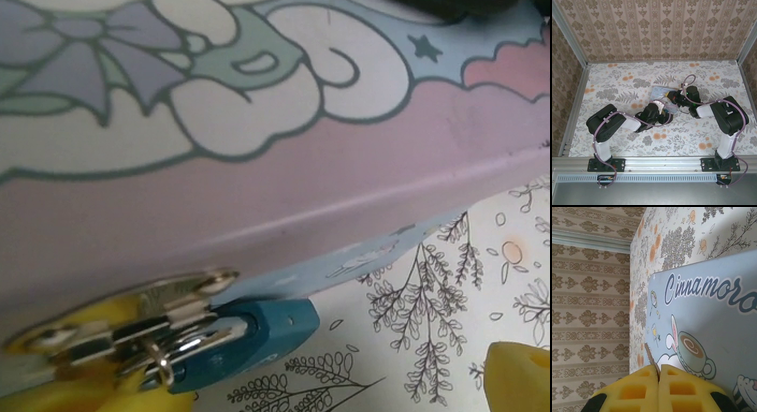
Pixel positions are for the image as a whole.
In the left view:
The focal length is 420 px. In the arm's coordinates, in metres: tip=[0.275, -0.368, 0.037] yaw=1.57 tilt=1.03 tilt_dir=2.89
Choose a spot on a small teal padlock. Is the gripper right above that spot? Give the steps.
Small teal padlock: pixel (253, 338)
Spot straight below the gripper: (311, 376)
Gap right in the picture ≈ -0.023 m
Gap up in the picture ≈ 0.001 m
Picture right, in the arm's axes = (cos(yaw), sin(yaw)) = (cos(1.57), sin(1.57)) = (0.001, 1.000)
Picture up, in the arm's axes = (-sin(yaw), cos(yaw)) = (-1.000, 0.001)
Move = gap right · picture right + gap up · picture up = -0.023 · (0.001, 1.000) + 0.001 · (-1.000, 0.001) = (-0.001, -0.023) m
Target = tip + move = (0.275, -0.368) + (-0.001, -0.023) = (0.274, -0.391) m
Distance to move = √((-0.001)² + (-0.023)²) = 0.023 m
Lined up (within 0.02 m)? 0.023 ≥ 0.02, so no
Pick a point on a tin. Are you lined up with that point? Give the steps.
Tin: pixel (307, 166)
Spot straight below the gripper: (311, 376)
Gap right in the picture ≈ -0.026 m
Gap up in the picture ≈ 0.011 m
Picture right, in the arm's axes = (cos(yaw), sin(yaw)) = (cos(1.57), sin(1.57)) = (0.001, 1.000)
Picture up, in the arm's axes = (-sin(yaw), cos(yaw)) = (-1.000, 0.001)
Move = gap right · picture right + gap up · picture up = -0.026 · (0.001, 1.000) + 0.011 · (-1.000, 0.001) = (-0.011, -0.026) m
Target = tip + move = (0.275, -0.368) + (-0.011, -0.026) = (0.264, -0.394) m
Distance to move = √((-0.011)² + (-0.026)²) = 0.028 m
Lined up (within 0.02 m)? 0.028 ≥ 0.02, so no
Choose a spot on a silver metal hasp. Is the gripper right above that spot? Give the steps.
Silver metal hasp: pixel (147, 322)
Spot straight below the gripper: (311, 376)
Gap right in the picture ≈ -0.041 m
Gap up in the picture ≈ -0.001 m
Picture right, in the arm's axes = (cos(yaw), sin(yaw)) = (cos(1.57), sin(1.57)) = (0.001, 1.000)
Picture up, in the arm's axes = (-sin(yaw), cos(yaw)) = (-1.000, 0.001)
Move = gap right · picture right + gap up · picture up = -0.041 · (0.001, 1.000) + (-0.001) · (-1.000, 0.001) = (0.001, -0.041) m
Target = tip + move = (0.275, -0.368) + (0.001, -0.041) = (0.276, -0.409) m
Distance to move = √(0.001² + (-0.041)²) = 0.041 m
Lined up (within 0.02 m)? 0.041 ≥ 0.02, so no
